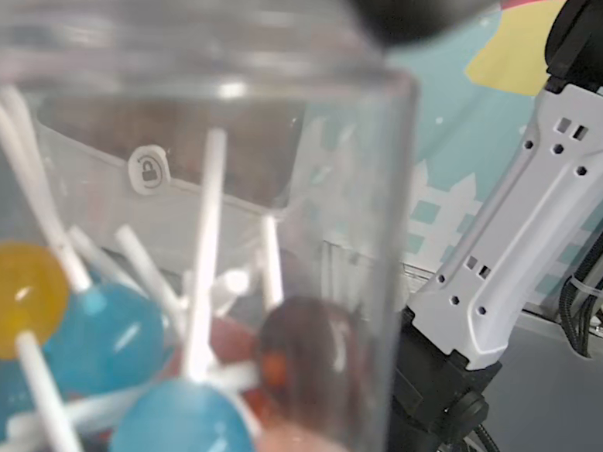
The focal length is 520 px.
Calculate the distance from point <369, 255> to point <574, 318>. Answer in m. 0.835 m
Calculate the distance from point <539, 322> to point <375, 182>. Answer in m. 0.825 m
Calculate the distance from point <597, 138> to point <451, 312>. Answer in m. 0.141 m
Which is farther away in this picture, point <574, 318> or point <597, 138>? point <574, 318>
For this image, is the camera closer to point <369, 255> or not, when compared with point <451, 312>? Return a boolean. true
Depth to point <539, 322>, please. Answer in m. 0.830 m
What's the distance from my viewpoint to point <551, 169> (m)? 0.400 m
Find the distance between point <375, 182> and the camera. Answer in m. 0.067 m
